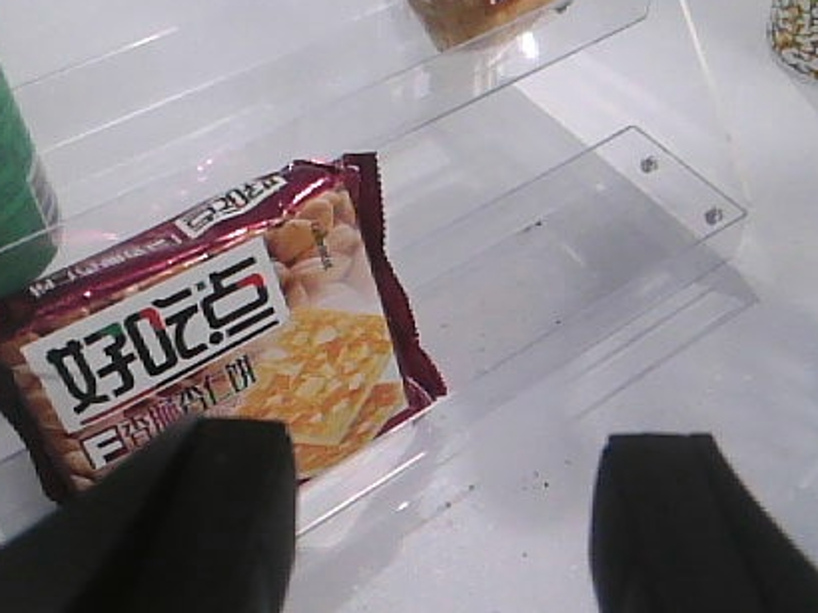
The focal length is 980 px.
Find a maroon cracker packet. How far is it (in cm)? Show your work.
Position in the image: (260, 304)
Opposite edges: (28, 447), (394, 274)
Size in the image = √((394 - 28)² + (447 - 274)²) = 405 px
True size ≈ 13.4 cm
Distance from the camera = focal length · true size / size in the image = 980 · 13.4 / 405 = 32.4 cm
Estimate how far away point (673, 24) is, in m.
0.60
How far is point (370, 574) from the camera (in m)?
0.38
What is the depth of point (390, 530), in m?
0.39
